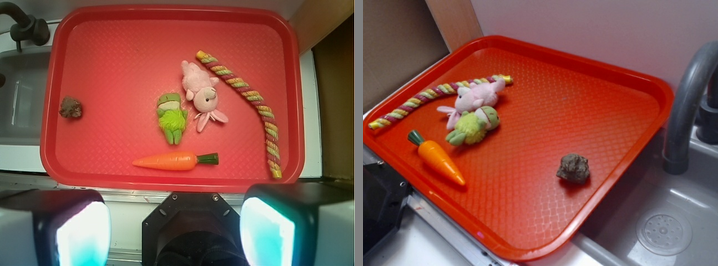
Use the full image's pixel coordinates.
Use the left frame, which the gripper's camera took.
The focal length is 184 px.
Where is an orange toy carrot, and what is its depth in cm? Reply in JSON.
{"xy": [175, 161], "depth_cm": 26.6}
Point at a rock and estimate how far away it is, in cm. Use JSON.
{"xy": [71, 107], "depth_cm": 28.3}
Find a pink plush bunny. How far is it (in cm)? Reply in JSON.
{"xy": [203, 94], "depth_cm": 26.9}
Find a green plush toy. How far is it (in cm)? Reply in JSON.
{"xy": [171, 117], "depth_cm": 26.5}
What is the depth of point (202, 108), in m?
0.275
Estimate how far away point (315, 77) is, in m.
0.293
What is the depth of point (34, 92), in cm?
32.1
